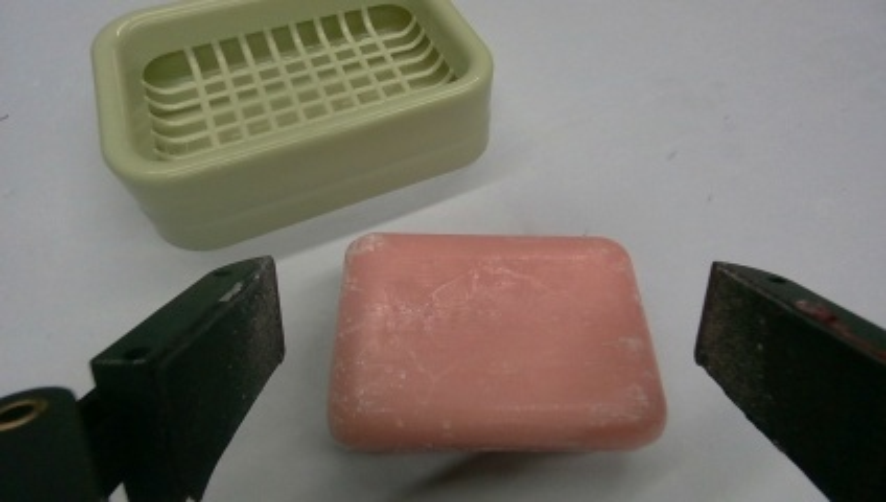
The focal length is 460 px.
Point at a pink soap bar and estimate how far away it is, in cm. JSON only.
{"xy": [494, 358], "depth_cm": 10.1}
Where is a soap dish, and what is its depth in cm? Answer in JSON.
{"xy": [287, 107], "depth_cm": 15.7}
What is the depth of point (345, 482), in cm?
11.5
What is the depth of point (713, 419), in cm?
12.6
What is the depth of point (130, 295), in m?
0.14
